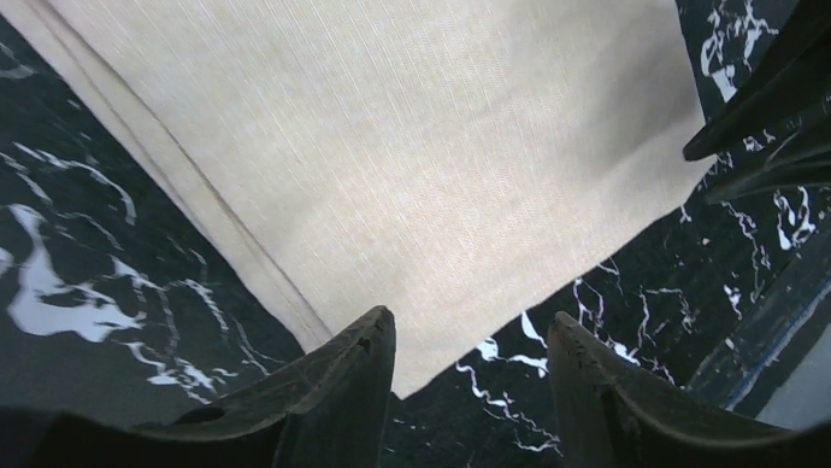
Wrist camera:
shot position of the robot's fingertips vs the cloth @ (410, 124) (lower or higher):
lower
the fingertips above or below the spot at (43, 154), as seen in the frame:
below
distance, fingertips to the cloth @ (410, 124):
0.117 m
